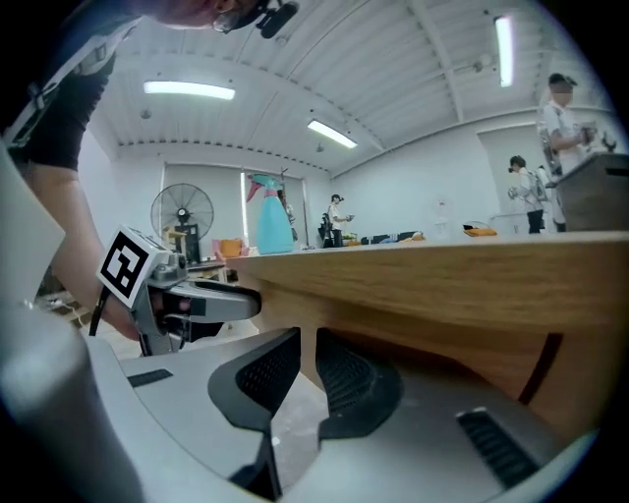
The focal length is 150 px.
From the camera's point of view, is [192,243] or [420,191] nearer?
[192,243]

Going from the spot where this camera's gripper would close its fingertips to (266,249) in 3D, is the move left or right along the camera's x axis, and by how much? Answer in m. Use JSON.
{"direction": "left", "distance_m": 0.085}

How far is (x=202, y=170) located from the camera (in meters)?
2.434

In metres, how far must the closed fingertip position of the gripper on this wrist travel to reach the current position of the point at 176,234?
1.213

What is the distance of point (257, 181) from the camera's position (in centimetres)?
30.4

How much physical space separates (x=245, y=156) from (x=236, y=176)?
0.498 m

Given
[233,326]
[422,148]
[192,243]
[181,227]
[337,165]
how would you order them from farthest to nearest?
[337,165] > [422,148] > [192,243] > [181,227] > [233,326]

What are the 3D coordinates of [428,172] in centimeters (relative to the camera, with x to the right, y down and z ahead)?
(239.1, -172.3, 235.1)

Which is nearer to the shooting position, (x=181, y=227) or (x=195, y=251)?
(x=181, y=227)

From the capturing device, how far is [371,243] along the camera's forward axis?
3.561 m

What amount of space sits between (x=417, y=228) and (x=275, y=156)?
12.083 feet

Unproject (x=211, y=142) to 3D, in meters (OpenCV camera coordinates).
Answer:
(-2.039, -2.306, 2.237)

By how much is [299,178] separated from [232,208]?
199.4 centimetres

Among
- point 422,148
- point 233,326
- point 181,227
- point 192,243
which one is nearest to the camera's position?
point 233,326

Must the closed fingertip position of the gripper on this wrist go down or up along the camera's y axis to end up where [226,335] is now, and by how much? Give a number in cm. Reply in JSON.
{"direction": "down", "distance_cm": 41.3}

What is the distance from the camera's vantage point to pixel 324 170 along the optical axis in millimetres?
4160

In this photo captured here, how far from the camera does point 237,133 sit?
2178mm

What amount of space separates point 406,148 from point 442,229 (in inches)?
78.02

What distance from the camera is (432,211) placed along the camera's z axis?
2423 millimetres

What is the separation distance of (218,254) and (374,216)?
3.488 meters

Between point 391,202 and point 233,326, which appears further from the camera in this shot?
point 391,202

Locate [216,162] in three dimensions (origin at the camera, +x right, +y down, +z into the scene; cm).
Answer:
(-200.6, -197.1, 250.2)

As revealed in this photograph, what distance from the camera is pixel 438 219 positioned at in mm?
2215

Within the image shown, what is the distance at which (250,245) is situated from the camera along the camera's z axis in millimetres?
3123

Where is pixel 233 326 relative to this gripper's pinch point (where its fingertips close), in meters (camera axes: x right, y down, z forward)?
(-0.500, 0.405, 0.734)

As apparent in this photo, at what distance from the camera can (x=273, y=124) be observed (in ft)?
7.039

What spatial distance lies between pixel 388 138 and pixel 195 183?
4.285 meters
